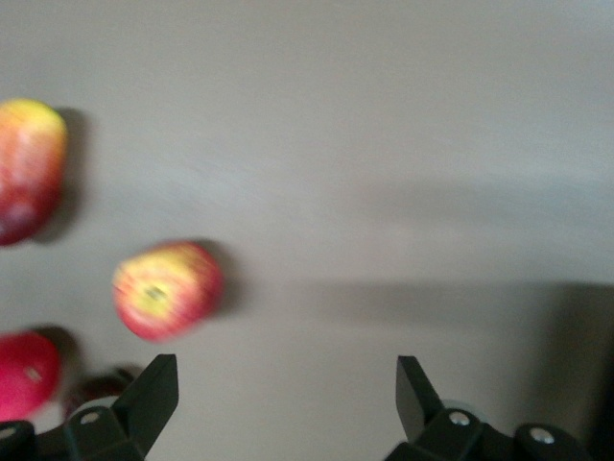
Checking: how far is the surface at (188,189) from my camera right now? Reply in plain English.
Roughly 309 mm.
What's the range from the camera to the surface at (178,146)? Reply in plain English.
About 306 mm from the camera.
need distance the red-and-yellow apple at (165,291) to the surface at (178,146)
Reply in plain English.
~124 mm
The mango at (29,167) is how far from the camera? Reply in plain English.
Somewhere near 275 mm.
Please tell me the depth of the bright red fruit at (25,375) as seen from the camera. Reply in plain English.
Approximately 287 mm.
